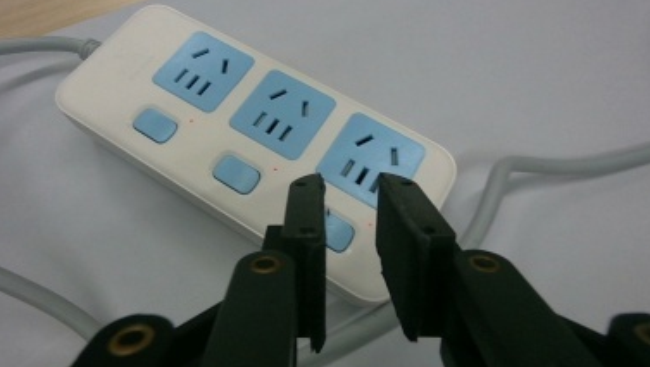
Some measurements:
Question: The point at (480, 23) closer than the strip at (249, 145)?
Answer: nope

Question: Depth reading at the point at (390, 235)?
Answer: It's roughly 3.6 inches from the lens.

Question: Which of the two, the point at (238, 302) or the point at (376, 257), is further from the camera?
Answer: The point at (376, 257) is the farther one.

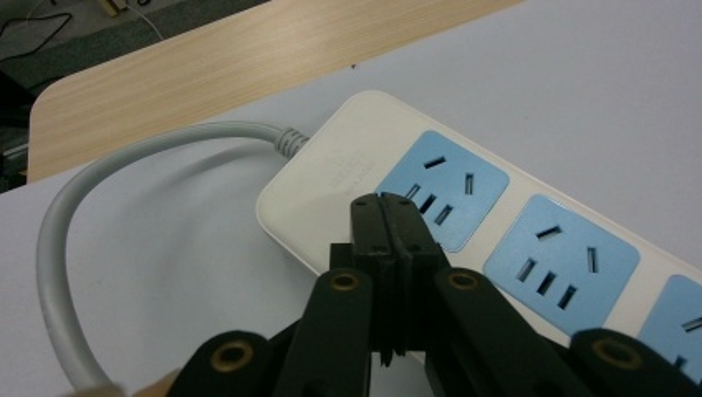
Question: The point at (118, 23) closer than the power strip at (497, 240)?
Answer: nope

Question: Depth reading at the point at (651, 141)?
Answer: It's roughly 5.8 inches from the lens.

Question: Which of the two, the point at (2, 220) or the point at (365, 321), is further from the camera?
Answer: The point at (2, 220) is the farther one.

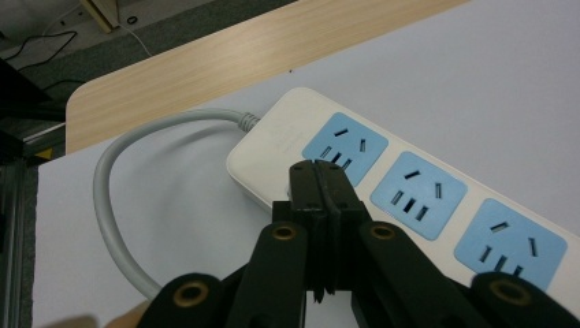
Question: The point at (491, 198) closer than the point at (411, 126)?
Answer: yep

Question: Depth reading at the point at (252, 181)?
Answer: It's roughly 6.1 inches from the lens.

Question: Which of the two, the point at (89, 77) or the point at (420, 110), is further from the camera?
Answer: The point at (89, 77) is the farther one.

